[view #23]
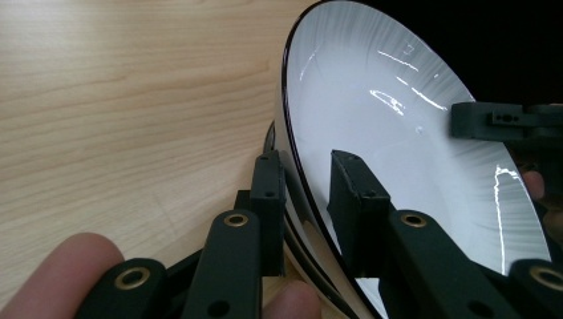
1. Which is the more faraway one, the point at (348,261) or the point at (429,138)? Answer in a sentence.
Depth comparison of the point at (348,261) and the point at (429,138): the farther is the point at (429,138).
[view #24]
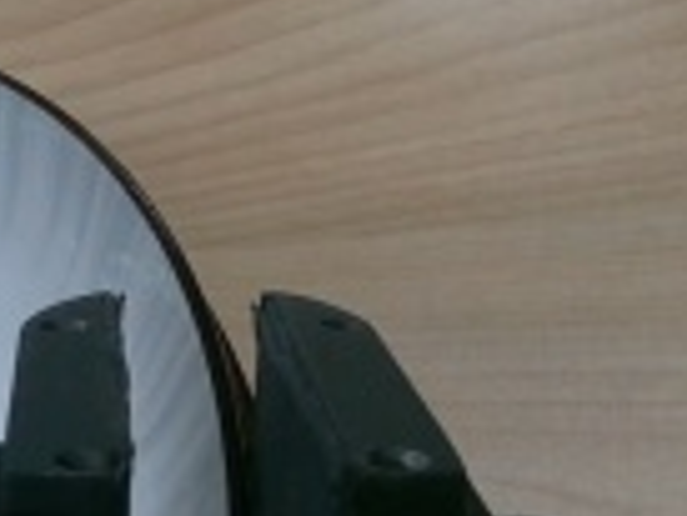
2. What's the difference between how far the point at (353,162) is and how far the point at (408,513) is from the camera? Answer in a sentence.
The additional distance from the camera to the point at (353,162), beyond the point at (408,513), is 11.6 centimetres.
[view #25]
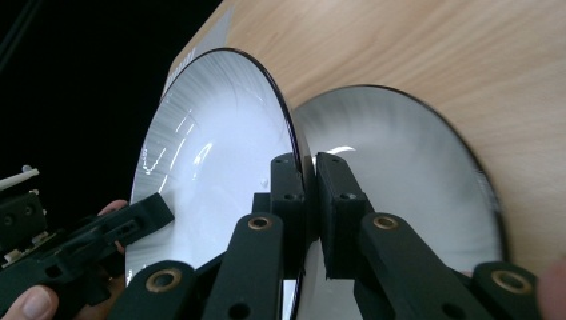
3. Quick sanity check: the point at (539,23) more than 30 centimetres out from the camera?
Nope.
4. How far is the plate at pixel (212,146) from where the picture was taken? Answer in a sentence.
Relative to the camera, the plate at pixel (212,146) sits at a depth of 19.0 centimetres.
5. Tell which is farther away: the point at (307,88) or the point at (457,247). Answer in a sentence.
Looking at the point at (307,88) and the point at (457,247), the one further back is the point at (307,88).
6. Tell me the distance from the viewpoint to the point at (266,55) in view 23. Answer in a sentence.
The estimated depth of the point at (266,55) in view 23 from the camera is 28.8 centimetres.
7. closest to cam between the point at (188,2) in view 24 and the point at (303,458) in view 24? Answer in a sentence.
Of the point at (188,2) in view 24 and the point at (303,458) in view 24, the camera is closer to the point at (303,458) in view 24.
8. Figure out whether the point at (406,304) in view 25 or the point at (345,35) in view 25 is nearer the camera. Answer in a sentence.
From the camera's viewpoint, the closer of the point at (345,35) in view 25 and the point at (406,304) in view 25 is the point at (406,304) in view 25.
